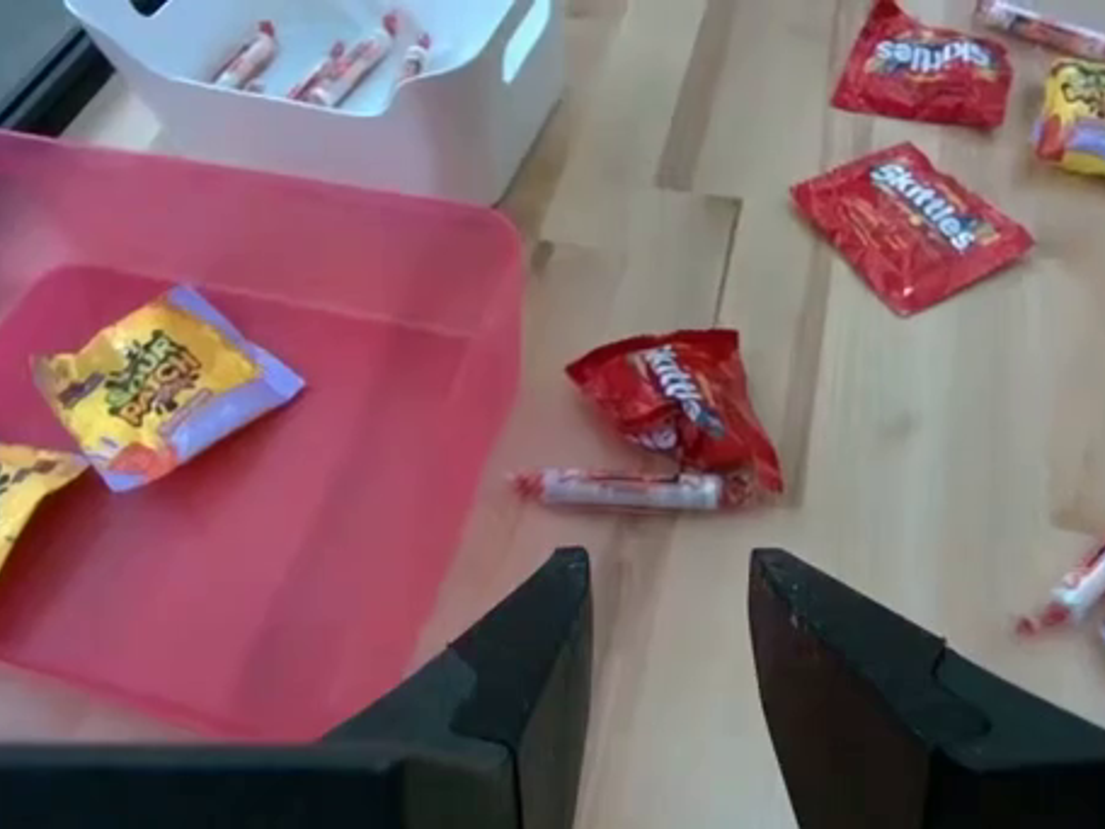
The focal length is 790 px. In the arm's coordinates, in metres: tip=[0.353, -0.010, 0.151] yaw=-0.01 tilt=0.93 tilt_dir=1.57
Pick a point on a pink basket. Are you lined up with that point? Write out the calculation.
Pink basket: pixel (219, 595)
Going straight down, the gripper lands at: (647, 787)
Error right in the image ≈ -0.151 m
Error up in the image ≈ 0.064 m
Image right, in the arm's axes = (cos(yaw), sin(yaw)) = (cos(-0.01), sin(-0.01)) = (1.000, -0.010)
Image up, in the arm's axes = (-sin(yaw), cos(yaw)) = (0.010, 1.000)
Move = error right · image right + error up · image up = -0.151 · (1.000, -0.010) + 0.064 · (0.010, 1.000) = (-0.150, 0.066) m
Target = tip + move = (0.353, -0.010) + (-0.150, 0.066) = (0.203, 0.056) m
Length of the move = √((-0.150)² + 0.066²) = 0.164 m
Lined up (within 0.02 m)? 0.164 ≥ 0.02, so no
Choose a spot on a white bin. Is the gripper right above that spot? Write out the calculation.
White bin: pixel (430, 136)
Going straight down, the gripper lands at: (647, 787)
Error right in the image ≈ -0.081 m
Error up in the image ≈ 0.236 m
Image right, in the arm's axes = (cos(yaw), sin(yaw)) = (cos(-0.01), sin(-0.01)) = (1.000, -0.010)
Image up, in the arm's axes = (-sin(yaw), cos(yaw)) = (0.010, 1.000)
Move = error right · image right + error up · image up = -0.081 · (1.000, -0.010) + 0.236 · (0.010, 1.000) = (-0.079, 0.237) m
Target = tip + move = (0.353, -0.010) + (-0.079, 0.237) = (0.274, 0.227) m
Length of the move = √((-0.079)² + 0.237²) = 0.250 m
Lined up (within 0.02 m)? 0.250 ≥ 0.02, so no
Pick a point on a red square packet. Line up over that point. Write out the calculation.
Red square packet: pixel (924, 238)
Going straight down, the gripper lands at: (647, 787)
Error right in the image ≈ 0.129 m
Error up in the image ≈ 0.219 m
Image right, in the arm's axes = (cos(yaw), sin(yaw)) = (cos(-0.01), sin(-0.01)) = (1.000, -0.010)
Image up, in the arm's axes = (-sin(yaw), cos(yaw)) = (0.010, 1.000)
Move = error right · image right + error up · image up = 0.129 · (1.000, -0.010) + 0.219 · (0.010, 1.000) = (0.131, 0.218) m
Target = tip + move = (0.353, -0.010) + (0.131, 0.218) = (0.484, 0.208) m
Length of the move = √(0.131² + 0.218²) = 0.254 m
Lined up to begin with (within 0.02 m)? 0.254 ≥ 0.02, so no
